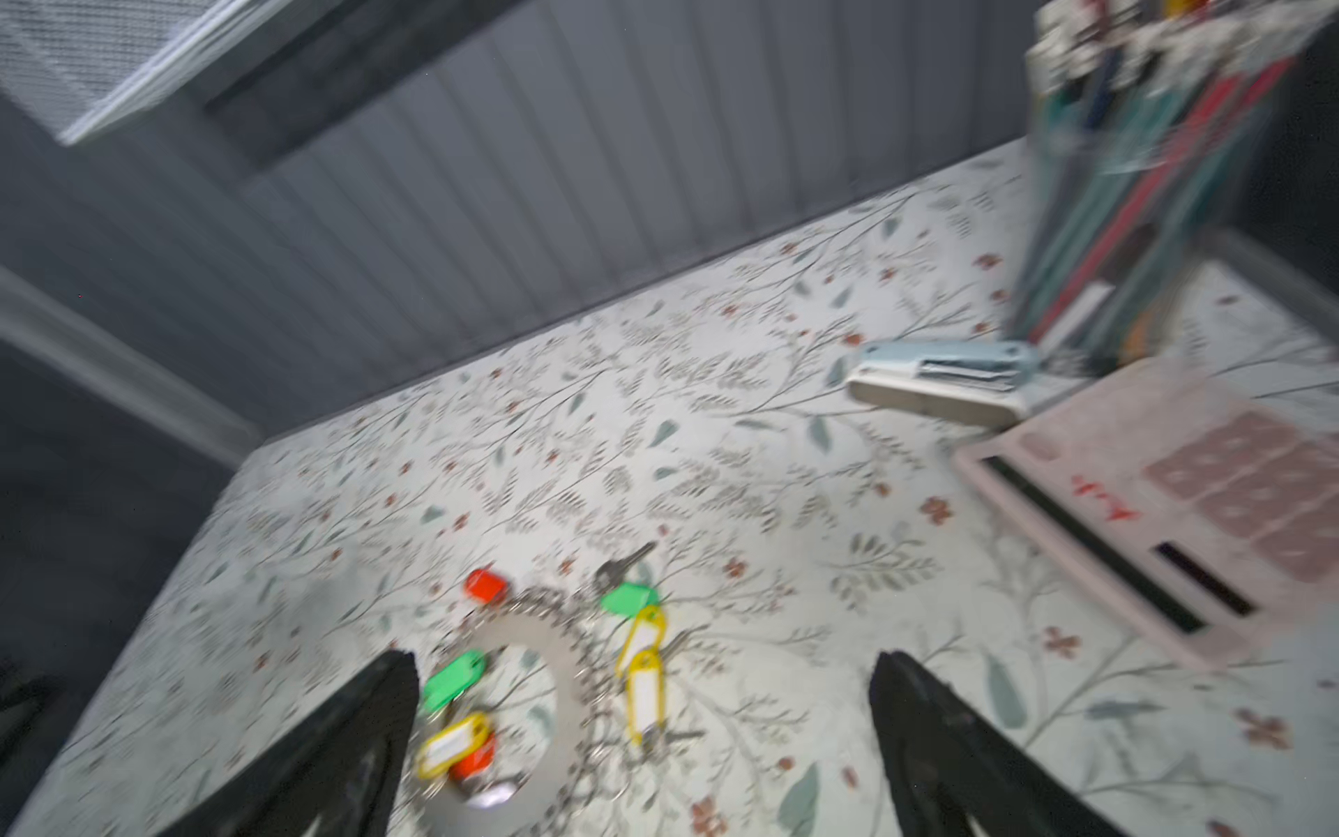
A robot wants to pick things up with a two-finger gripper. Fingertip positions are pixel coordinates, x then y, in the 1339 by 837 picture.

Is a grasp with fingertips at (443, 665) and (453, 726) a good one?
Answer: Yes

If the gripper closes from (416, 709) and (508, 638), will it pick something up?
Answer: Yes

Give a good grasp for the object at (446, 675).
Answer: [[459, 653], [469, 712]]

